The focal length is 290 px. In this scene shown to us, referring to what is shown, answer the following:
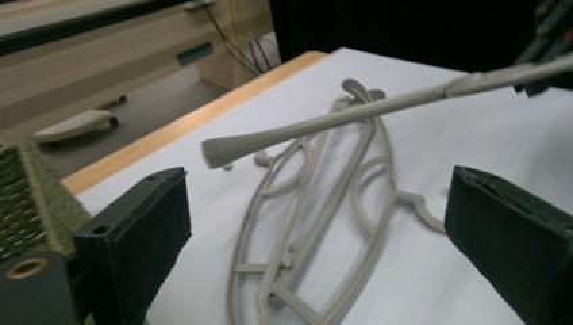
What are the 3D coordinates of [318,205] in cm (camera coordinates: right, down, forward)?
(3.8, 5.1, 34.3)

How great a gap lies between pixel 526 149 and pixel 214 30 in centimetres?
146.5

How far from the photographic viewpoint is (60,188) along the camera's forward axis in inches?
11.57

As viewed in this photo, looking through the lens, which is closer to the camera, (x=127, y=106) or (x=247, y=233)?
(x=247, y=233)

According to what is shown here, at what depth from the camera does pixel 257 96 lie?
565mm

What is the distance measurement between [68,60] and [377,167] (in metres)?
1.345

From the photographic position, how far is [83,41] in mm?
1178

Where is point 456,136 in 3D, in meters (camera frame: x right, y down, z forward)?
(0.240, -0.036, 0.409)

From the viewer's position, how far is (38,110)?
46.15 inches

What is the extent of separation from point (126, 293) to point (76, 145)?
1.954m

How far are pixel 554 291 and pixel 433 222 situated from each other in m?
0.257

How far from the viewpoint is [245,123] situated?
49.6 centimetres

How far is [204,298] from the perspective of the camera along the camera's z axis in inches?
10.61

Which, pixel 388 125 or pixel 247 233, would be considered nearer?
pixel 247 233

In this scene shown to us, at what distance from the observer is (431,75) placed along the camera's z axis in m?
0.557

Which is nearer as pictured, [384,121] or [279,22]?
[384,121]

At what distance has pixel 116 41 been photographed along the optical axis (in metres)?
1.256

